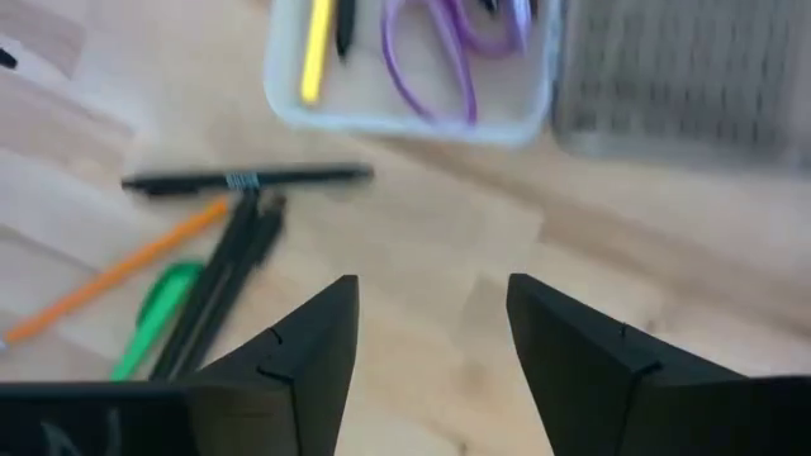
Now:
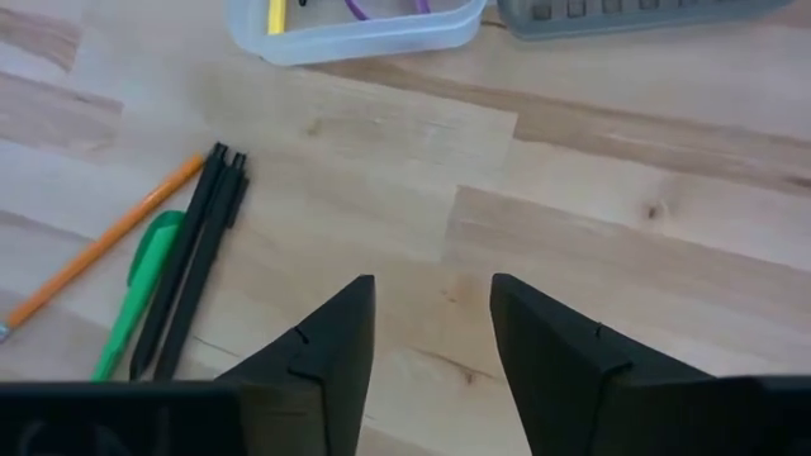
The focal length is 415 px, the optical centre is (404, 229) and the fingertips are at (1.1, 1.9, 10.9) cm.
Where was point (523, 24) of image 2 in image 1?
[568, 133]
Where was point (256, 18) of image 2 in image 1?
[291, 78]
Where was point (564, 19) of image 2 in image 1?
[608, 133]
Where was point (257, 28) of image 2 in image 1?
[291, 93]
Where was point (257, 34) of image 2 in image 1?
[292, 101]
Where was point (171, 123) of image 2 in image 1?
[186, 153]
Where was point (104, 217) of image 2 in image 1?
[111, 251]
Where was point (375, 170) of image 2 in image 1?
[401, 244]
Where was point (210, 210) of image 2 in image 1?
[243, 252]
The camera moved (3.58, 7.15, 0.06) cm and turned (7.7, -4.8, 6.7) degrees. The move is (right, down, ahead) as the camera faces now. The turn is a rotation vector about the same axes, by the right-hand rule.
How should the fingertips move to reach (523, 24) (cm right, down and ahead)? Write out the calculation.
In image 1: (568, 133)
Lens distortion: small
Corrected for the turn = (568, 133) rotated by (-7.7, 4.8, -6.7) degrees = (595, 167)
Disparity in y = 167 − 24 = 143 px
Pixels from centre = 167 − 229 = -62 px
Depth = (focal length × move down − pixels from centre × move ahead) / disparity = (415 × 7.15 − (-62) × 0.06) / 143 = (2967.25 − (-3.72)) / 143 = 2970.97 / 143 = 20.8 cm
Right of the camera = (x − centre x) × depth / focal length = (523 − 404) × 20.8 / 415 = 6.0 cm
Down from the camera = (y − centre y) × depth / focal length = (24 − 229) × 20.8 / 415 = -10.3 cm
Offset = (right, down, depth) − fingertips = (6.0, -10.3, 20.8) − (1.1, 1.9, 10.9) = (4.9, -12.2, 9.9) cm
Is that point where the fingertips would close? no
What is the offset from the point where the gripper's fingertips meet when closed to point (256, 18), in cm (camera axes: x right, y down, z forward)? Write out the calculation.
In image 1: (291, 78)
Lens distortion: small
Corrected for the turn = (291, 78) rotated by (-7.7, 4.8, -6.7) degrees = (318, 152)
Disparity in y = 152 − 18 = 134 px
Pixels from centre = 152 − 229 = -77 px
Depth = (focal length × move down − pixels from centre × move ahead) / disparity = (415 × 7.15 − (-77) × 0.06) / 134 = (2967.25 − (-4.62)) / 134 = 2971.87 / 134 = 22.2 cm
Right of the camera = (x − centre x) × depth / focal length = (256 − 404) × 22.2 / 415 = -7.9 cm
Down from the camera = (y − centre y) × depth / focal length = (18 − 229) × 22.2 / 415 = -11.3 cm
Offset = (right, down, depth) − fingertips = (-7.9, -11.3, 22.2) − (1.1, 1.9, 10.9) = (-9.0, -13.2, 11.3) cm
Is that point where the fingertips would close? no
